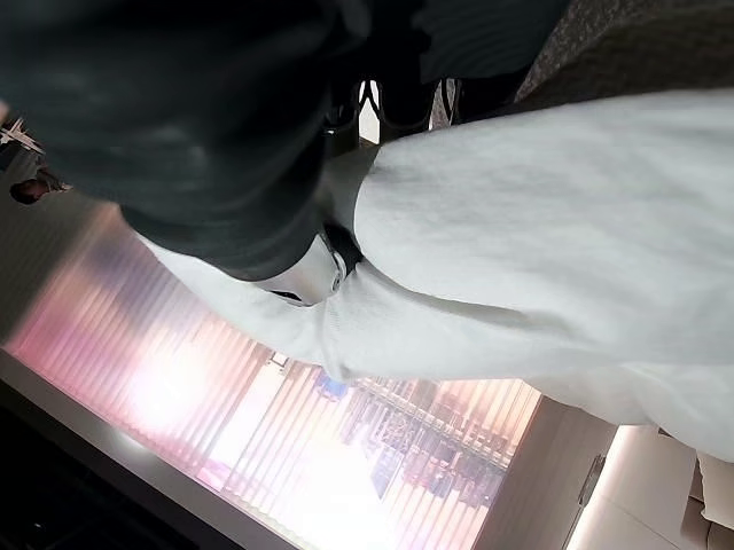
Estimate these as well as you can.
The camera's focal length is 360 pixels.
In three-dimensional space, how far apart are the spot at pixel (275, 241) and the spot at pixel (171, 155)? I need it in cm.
4.5

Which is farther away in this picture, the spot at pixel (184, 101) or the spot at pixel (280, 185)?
spot at pixel (280, 185)

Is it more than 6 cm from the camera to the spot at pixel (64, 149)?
Yes

